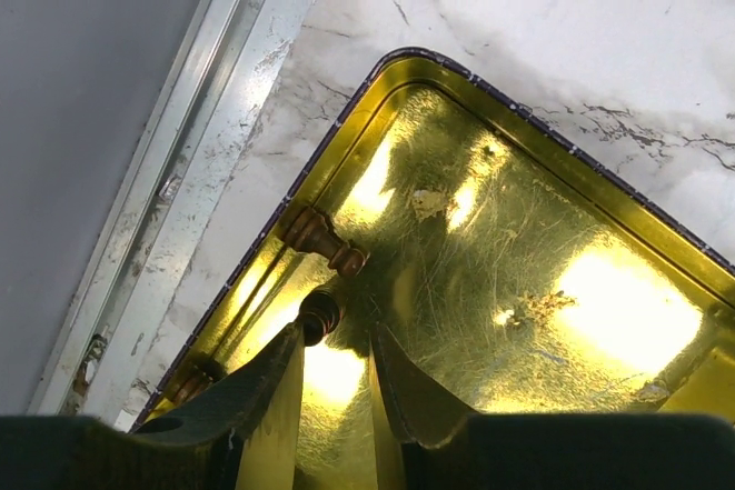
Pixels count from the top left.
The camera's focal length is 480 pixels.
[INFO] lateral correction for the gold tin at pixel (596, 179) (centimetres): 8.6 to the right
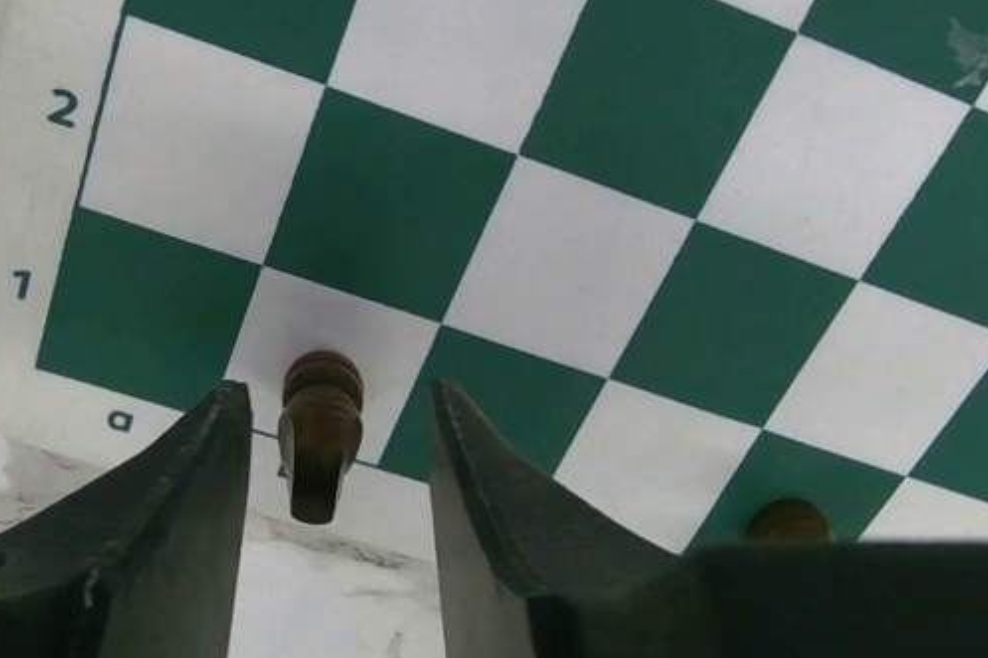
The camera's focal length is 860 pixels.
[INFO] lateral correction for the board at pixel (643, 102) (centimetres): 5.5 to the right
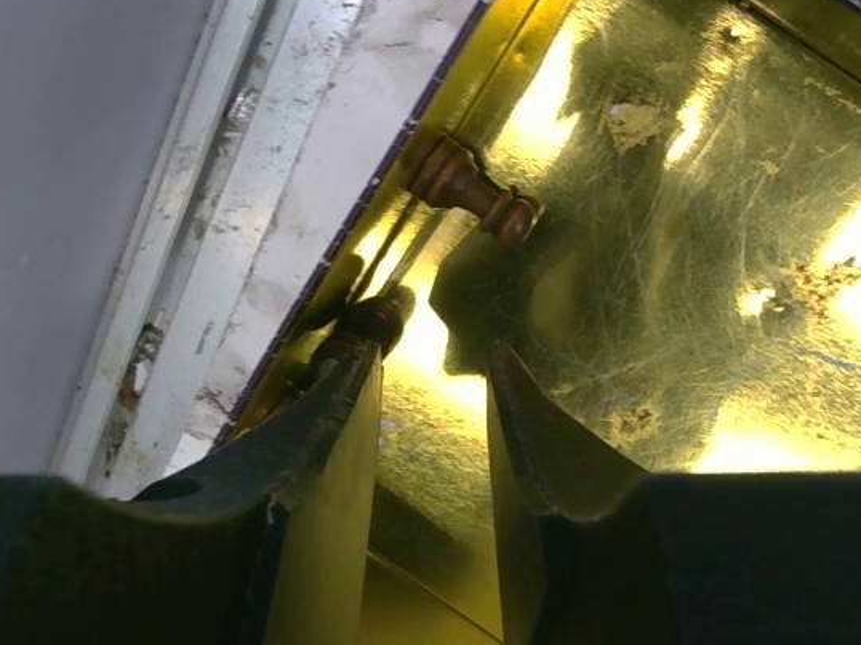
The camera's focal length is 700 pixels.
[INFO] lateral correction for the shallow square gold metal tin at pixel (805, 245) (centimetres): 8.4 to the right
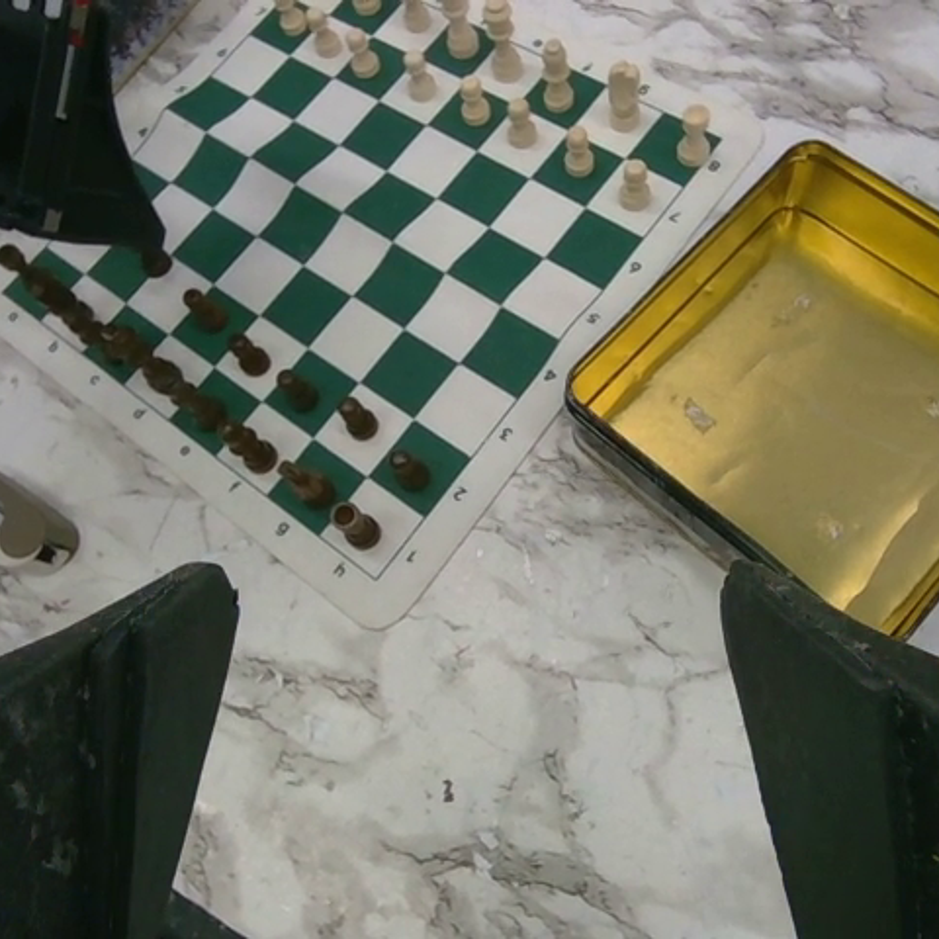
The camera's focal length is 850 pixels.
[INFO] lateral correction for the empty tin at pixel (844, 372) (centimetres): 16.6 to the right
